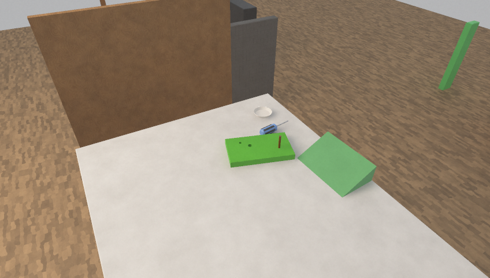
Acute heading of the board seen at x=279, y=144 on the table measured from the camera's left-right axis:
11 degrees
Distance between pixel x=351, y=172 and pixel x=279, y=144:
7 in
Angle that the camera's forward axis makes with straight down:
52 degrees
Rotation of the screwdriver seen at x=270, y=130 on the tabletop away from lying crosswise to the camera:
37 degrees
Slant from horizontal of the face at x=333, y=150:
25 degrees
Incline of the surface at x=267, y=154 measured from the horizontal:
0 degrees
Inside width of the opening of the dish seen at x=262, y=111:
2 in
